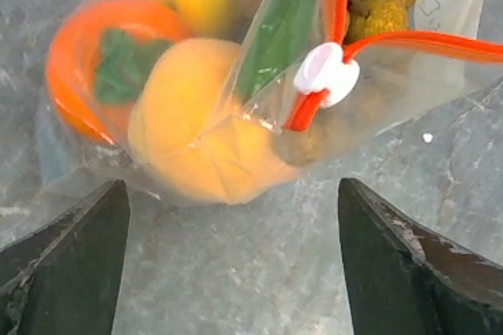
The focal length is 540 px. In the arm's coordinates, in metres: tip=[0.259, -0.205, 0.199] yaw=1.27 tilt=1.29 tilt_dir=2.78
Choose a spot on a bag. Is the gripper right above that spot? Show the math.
Bag: at (315, 67)
Spot straight below the gripper: (174, 275)
Gap right in the image: about 0.018 m
Gap up in the image: about 0.027 m
Image right, in the arm's axes = (cos(yaw), sin(yaw)) = (cos(1.27), sin(1.27)) = (0.296, 0.955)
Image up, in the arm's axes = (-sin(yaw), cos(yaw)) = (-0.955, 0.296)
Move = gap right * image right + gap up * image up = 0.018 * (0.296, 0.955) + 0.027 * (-0.955, 0.296) = (-0.020, 0.025) m
Target = tip + move = (0.259, -0.205) + (-0.020, 0.025) = (0.239, -0.180) m
Distance to move = sqrt((-0.020)^2 + 0.025^2) = 0.032 m
Lined up (within 0.02 m)? 0.032 >= 0.02, so no
